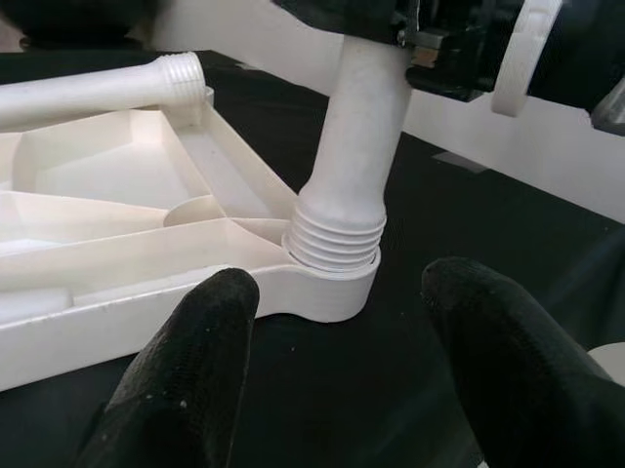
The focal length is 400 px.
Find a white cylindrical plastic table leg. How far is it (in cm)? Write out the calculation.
Pixel: (339, 216)
Opposite edges: (322, 269), (391, 46)
Size in the image = sqrt((391 - 322)**2 + (269 - 46)**2) = 233 px
Real size ~ 12.0 cm
Depth = focal length * real size / size in the image = 400 * 12.0 / 233 = 20.6 cm
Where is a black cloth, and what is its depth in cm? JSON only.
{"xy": [354, 394], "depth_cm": 21.1}
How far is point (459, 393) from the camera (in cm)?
8.2
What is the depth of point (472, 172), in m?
0.47
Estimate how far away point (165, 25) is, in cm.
101.6
